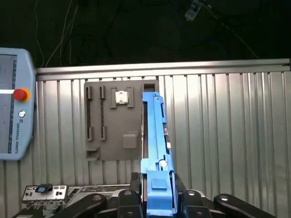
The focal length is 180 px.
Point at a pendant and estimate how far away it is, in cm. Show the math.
Position in the image: (11, 105)
Edges: (18, 48), (18, 160)
Span in the image = 160 - 48 = 112 px
Actual span ~ 29.4 cm
Depth = focal length * actual span / span in the image = 180 * 29.4 / 112 = 47.2 cm
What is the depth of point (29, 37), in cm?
136.4
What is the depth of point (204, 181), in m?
0.504
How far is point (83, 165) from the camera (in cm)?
50.2
